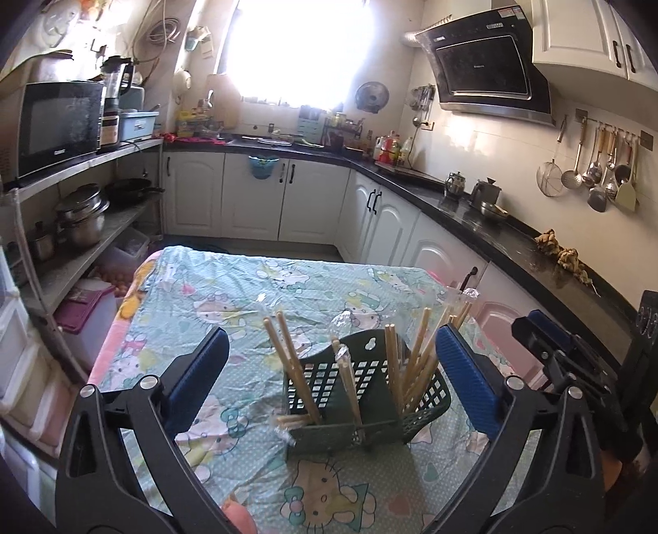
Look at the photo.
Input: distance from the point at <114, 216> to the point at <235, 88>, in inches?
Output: about 53.8 in
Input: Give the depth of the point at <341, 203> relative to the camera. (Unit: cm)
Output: about 173.2 cm
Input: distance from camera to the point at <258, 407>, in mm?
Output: about 291 mm
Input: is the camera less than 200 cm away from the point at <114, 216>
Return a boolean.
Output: true
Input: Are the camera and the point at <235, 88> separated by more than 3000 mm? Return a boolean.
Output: false
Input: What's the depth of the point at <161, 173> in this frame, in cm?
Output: about 127.6 cm
